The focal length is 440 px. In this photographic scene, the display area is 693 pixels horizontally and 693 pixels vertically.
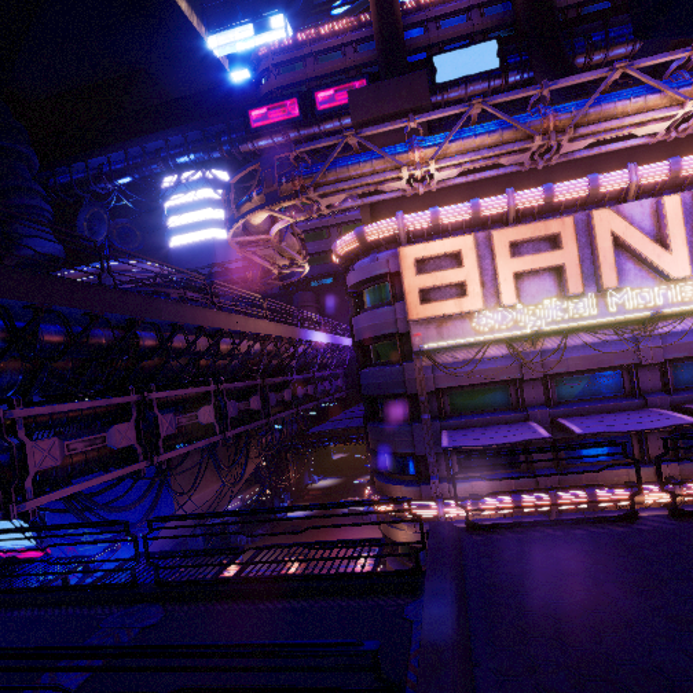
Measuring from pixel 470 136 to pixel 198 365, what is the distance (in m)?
14.2

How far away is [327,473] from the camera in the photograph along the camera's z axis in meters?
71.1

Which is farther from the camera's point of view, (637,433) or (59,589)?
(637,433)

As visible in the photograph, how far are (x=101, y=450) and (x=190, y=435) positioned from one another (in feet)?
16.1

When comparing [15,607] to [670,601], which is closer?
[670,601]

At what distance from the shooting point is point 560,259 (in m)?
18.7

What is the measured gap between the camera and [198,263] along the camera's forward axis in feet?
183

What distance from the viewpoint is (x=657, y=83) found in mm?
15862

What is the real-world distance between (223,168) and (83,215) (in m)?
17.5

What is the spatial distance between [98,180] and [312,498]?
48.8 m

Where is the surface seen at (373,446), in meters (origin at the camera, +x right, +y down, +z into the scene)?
(1.47, 5.48, 23.65)

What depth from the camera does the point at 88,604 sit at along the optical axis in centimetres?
785

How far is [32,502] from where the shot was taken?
408 inches

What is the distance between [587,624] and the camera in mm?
4320

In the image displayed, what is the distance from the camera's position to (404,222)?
69.0ft

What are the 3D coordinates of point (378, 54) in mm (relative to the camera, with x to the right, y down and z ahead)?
(3470, -30834, 48429)

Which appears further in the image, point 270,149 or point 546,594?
point 270,149

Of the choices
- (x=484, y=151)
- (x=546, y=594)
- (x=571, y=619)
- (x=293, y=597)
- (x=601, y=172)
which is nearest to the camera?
(x=571, y=619)

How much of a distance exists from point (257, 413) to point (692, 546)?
830 inches

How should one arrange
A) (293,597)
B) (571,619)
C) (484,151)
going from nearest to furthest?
(571,619)
(293,597)
(484,151)

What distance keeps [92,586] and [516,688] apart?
7859mm

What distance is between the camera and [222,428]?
63.9 feet

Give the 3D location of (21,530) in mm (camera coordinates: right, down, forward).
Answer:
(-6301, 3579, 8448)
